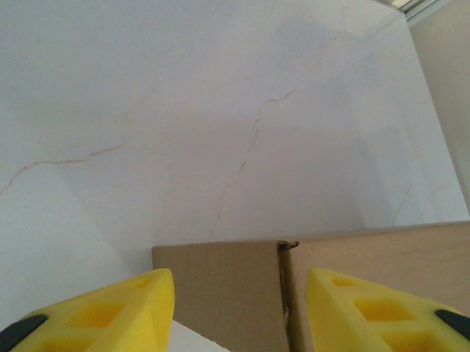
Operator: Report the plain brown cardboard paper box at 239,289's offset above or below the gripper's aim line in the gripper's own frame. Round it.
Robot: Down by 3cm
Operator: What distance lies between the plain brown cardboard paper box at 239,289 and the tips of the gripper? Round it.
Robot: Approx. 4cm
